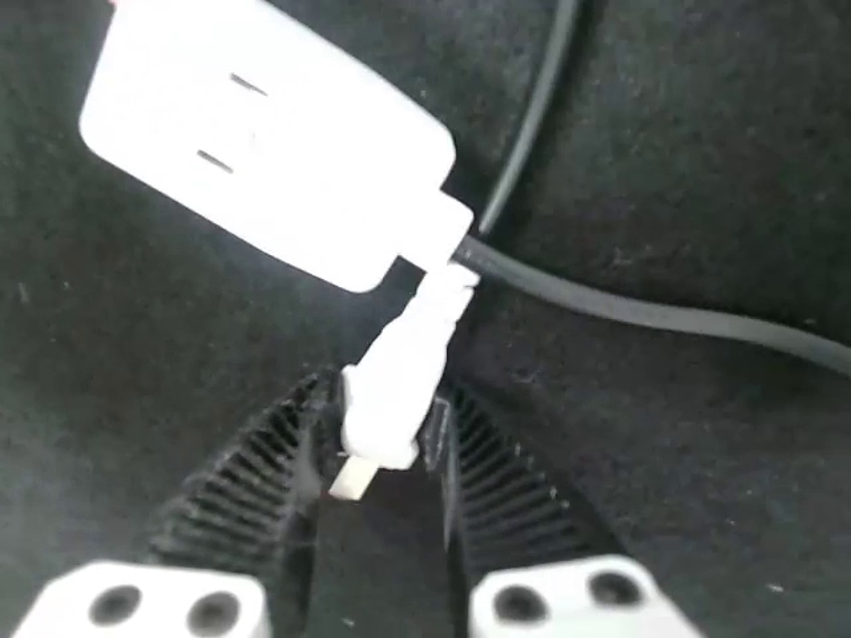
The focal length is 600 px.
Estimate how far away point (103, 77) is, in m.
0.084
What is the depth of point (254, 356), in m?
0.122
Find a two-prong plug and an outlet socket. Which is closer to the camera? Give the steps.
Two-prong plug: at (400, 374), depth ≈ 11.1 cm
Outlet socket: at (267, 152), depth ≈ 8.8 cm
Comparison: 8.8 < 11.1
Answer: outlet socket
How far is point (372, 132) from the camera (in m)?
0.088
